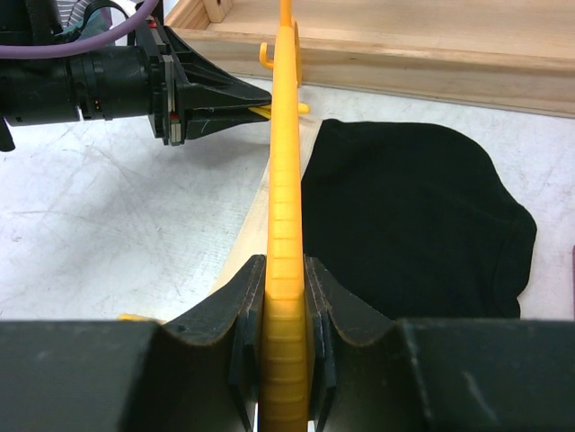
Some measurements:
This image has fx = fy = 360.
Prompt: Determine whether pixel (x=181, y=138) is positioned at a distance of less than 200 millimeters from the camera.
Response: no

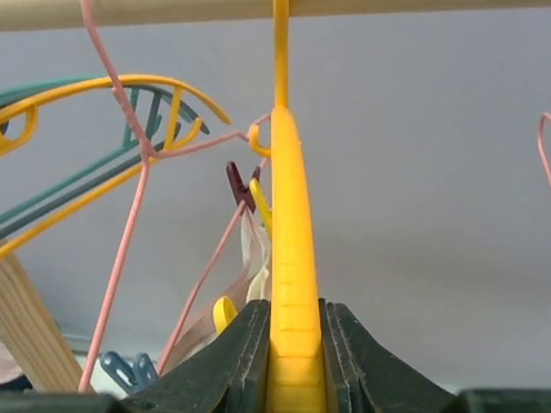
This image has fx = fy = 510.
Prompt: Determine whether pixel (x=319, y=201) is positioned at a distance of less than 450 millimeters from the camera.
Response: no

